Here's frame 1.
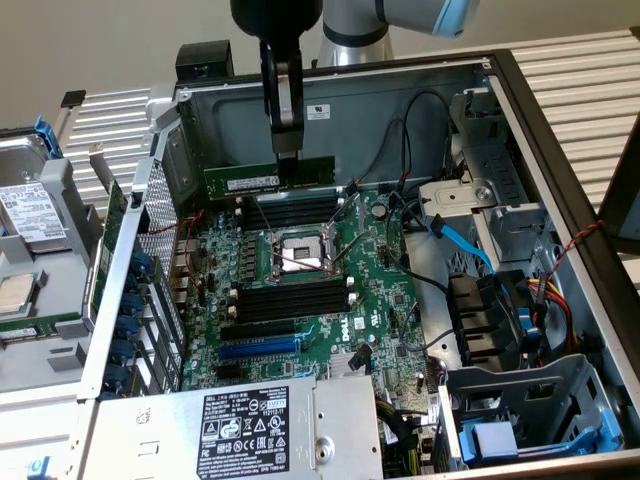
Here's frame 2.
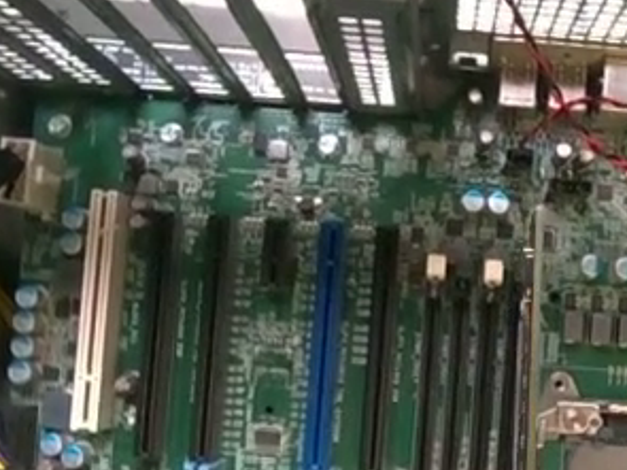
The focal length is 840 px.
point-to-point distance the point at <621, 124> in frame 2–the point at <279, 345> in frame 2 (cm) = 15.1
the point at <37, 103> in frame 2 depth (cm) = 33.9
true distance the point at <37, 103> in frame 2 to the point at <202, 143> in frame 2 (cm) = 6.4
